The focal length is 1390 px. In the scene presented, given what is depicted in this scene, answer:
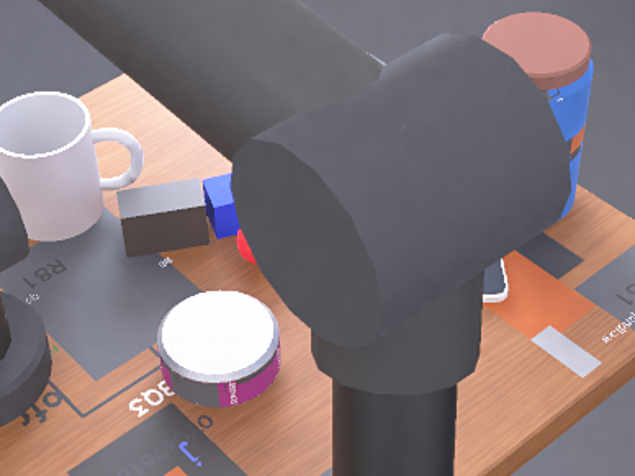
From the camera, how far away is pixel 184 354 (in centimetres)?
94.0

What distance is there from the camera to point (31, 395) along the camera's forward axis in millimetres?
944

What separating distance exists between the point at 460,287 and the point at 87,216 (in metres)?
0.609

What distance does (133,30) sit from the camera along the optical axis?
1.726 feet

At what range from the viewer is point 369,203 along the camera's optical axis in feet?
1.528

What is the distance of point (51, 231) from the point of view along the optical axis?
3.492 feet

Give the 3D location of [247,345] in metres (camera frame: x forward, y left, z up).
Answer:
(0.944, 0.047, -0.074)

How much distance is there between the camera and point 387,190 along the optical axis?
1.542 feet

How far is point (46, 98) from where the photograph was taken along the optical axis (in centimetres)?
106.9

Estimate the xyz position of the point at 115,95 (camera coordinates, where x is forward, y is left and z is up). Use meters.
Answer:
(1.201, 0.176, 0.124)

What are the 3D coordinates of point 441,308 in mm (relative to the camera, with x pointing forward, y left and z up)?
(510, -45, -26)

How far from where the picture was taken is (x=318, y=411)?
947mm

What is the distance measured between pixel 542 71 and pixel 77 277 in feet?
1.229

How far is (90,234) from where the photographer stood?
1.076m

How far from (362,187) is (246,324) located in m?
0.500
